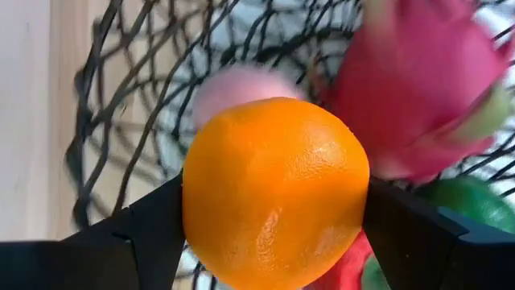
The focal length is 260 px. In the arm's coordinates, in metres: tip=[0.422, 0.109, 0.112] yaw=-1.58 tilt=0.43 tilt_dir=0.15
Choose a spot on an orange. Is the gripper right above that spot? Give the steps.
Orange: pixel (273, 189)
Where the gripper would land: (281, 190)
Gap right in the image ≈ -0.003 m
Gap up in the image ≈ 0.004 m
Image right, in the arm's axes = (cos(yaw), sin(yaw)) = (cos(-1.58), sin(-1.58)) = (-0.009, -1.000)
Image up, in the arm's axes = (-sin(yaw), cos(yaw)) = (1.000, -0.009)
Move = gap right × image right + gap up × image up = -0.003 × (-0.009, -1.000) + 0.004 × (1.000, -0.009) = (0.004, 0.003) m
Goal = tip + move = (0.422, 0.109) + (0.004, 0.003) = (0.426, 0.112) m
Distance to move = √(0.004² + 0.003²) = 0.005 m
Lined up (within 0.02 m)? 0.005 < 0.02, so yes
